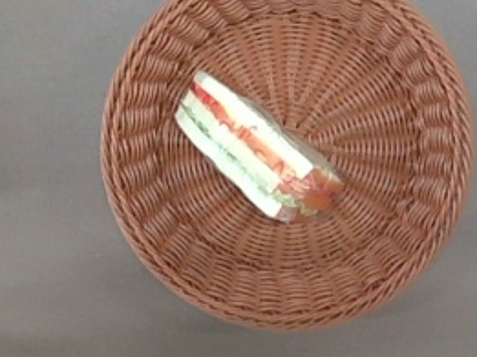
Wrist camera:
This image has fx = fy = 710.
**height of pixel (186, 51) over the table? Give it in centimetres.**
Measured up from the table, pixel (186, 51) is at 2.0 centimetres.

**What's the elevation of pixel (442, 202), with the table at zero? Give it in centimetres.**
Relative to the table, the height of pixel (442, 202) is 5.4 centimetres.

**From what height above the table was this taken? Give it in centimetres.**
The camera is 61.2 centimetres above the table.

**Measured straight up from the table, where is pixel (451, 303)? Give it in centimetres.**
Pixel (451, 303) is 0.0 centimetres above the table.

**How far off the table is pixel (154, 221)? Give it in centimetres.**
Relative to the table, the height of pixel (154, 221) is 3.3 centimetres.

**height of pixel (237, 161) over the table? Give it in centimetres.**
Pixel (237, 161) is 9.7 centimetres above the table.

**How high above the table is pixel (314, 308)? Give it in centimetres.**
Measured up from the table, pixel (314, 308) is at 4.4 centimetres.

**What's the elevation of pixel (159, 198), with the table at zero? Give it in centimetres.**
Measured up from the table, pixel (159, 198) is at 2.2 centimetres.

